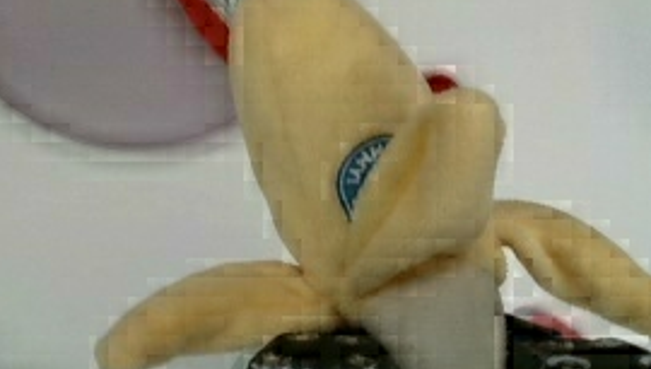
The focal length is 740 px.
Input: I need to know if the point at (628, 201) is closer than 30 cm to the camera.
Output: No
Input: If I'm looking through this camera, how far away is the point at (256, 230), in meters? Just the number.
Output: 0.399
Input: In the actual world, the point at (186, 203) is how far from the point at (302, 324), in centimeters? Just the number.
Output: 25.4
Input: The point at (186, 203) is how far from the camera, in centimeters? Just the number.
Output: 39.6
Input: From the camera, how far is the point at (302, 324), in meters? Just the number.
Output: 0.153
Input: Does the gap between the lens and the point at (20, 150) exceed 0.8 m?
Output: No
